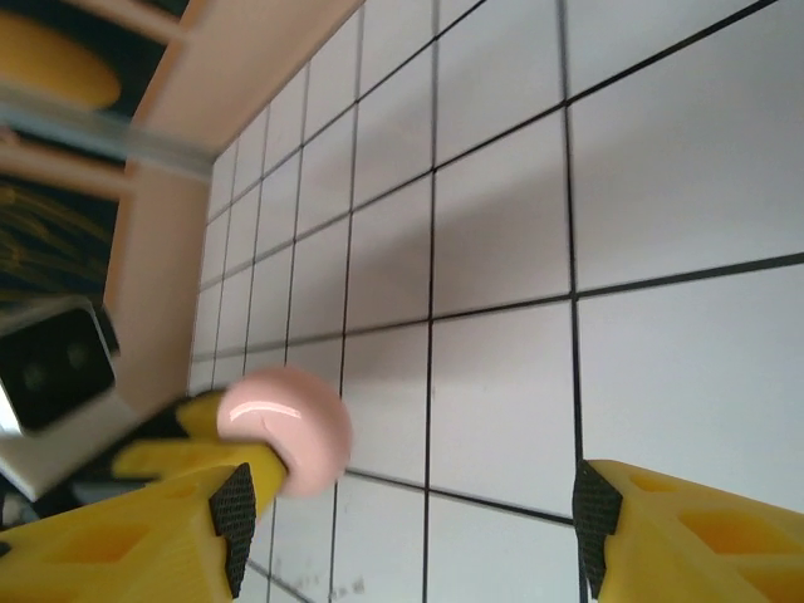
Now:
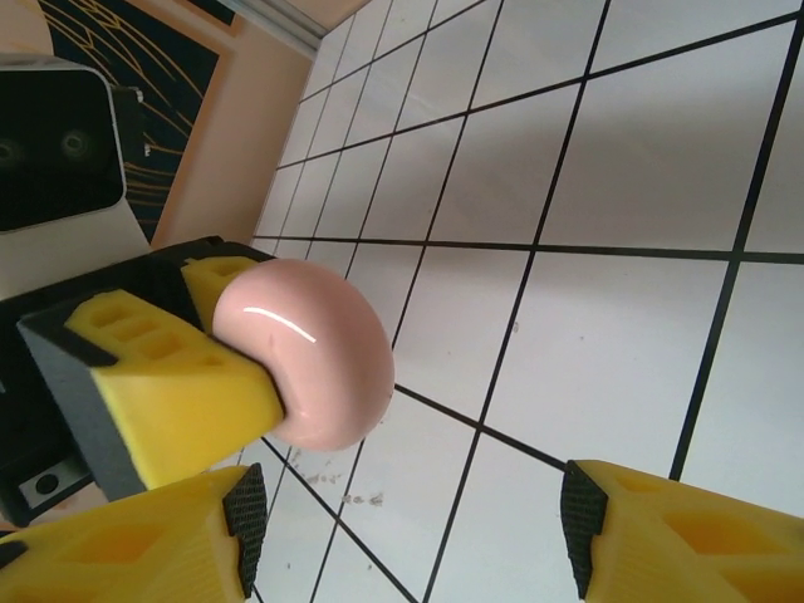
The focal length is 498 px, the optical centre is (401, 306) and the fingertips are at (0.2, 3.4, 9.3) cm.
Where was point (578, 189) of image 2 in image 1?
[451, 262]
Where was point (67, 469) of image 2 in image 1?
out of view
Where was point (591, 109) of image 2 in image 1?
[445, 195]
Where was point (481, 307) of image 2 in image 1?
[402, 380]
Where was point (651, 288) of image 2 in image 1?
[522, 336]
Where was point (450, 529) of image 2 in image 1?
[426, 593]
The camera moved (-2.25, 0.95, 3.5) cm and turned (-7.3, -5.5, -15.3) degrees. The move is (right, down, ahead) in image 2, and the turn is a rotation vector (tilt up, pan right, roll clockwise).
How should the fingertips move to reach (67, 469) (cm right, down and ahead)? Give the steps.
Same point in image 1: out of view, so can't triangulate
Depth ≈ 15.2 cm
Right of the camera ≈ -10.4 cm
Down from the camera ≈ 5.0 cm
From the fingertips = (right, down, depth) - fingertips = (-10.4, 5.0, 15.2) - (0.2, 3.4, 9.3) = (-10.6, 1.6, 5.9) cm
Between the fingers? no
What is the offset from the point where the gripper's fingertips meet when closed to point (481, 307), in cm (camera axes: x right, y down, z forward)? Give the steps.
Same point in image 1: (402, 380)
Lens distortion: small
Corrected for the turn = (402, 380) rotated by (7.3, 5.5, 15.3) degrees = (438, 321)
Disparity in x = 438 - 481 = -43 px
Pixels from centre = 438 - 401 = 37 px
Depth = (focal length × move right - pixels from centre × move ahead) / disparity = (498 × (-2.25) - 37 × 3.5) / (-43) = (-1120.5 - 129.5) / (-43) = -1250 / (-43) = 29.1 cm
Right of the camera = (x - centre x) × depth / focal length = (481 - 401) × 29.1 / 498 = 4.7 cm
Down from the camera = (y - centre y) × depth / focal length = (307 - 306) × 29.1 / 498 = 0.1 cm
From the fingertips = (right, down, depth) - fingertips = (4.7, 0.1, 29.1) - (0.2, 3.4, 9.3) = (4.5, -3.3, 19.8) cm
Between the fingers? no
